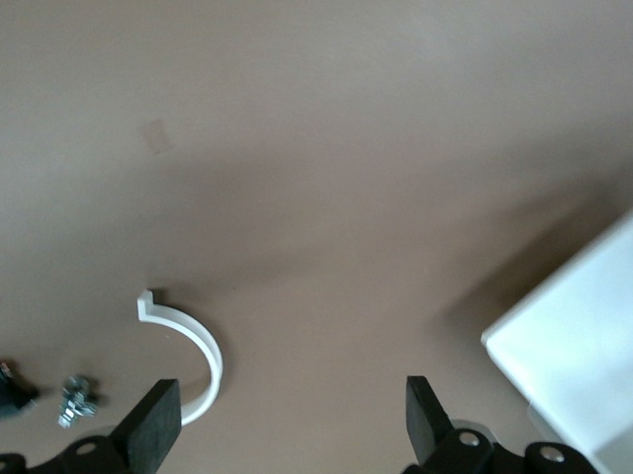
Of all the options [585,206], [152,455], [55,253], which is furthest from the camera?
[585,206]

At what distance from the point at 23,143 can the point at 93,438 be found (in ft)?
1.199

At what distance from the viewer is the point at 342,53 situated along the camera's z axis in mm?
356

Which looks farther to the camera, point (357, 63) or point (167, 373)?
point (167, 373)

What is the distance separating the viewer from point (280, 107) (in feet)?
1.208

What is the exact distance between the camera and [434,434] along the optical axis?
11.3 cm

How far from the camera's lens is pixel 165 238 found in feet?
1.326

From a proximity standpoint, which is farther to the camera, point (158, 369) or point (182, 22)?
point (158, 369)

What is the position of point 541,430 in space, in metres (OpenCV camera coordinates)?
(0.287, 0.245, 0.491)

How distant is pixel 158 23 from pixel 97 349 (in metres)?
0.356

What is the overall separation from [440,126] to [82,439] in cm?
37.8

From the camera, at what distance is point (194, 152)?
37.6 centimetres

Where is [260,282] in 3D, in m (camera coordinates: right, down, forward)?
(-0.066, 0.047, 0.430)

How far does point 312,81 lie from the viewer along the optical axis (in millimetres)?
363

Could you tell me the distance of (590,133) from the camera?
15.74 inches

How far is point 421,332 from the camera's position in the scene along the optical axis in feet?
1.539

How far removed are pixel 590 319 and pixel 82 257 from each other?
23.42 inches

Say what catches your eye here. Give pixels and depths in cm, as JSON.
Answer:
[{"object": "small white curved clip", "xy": [215, 361], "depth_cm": 43.5}]
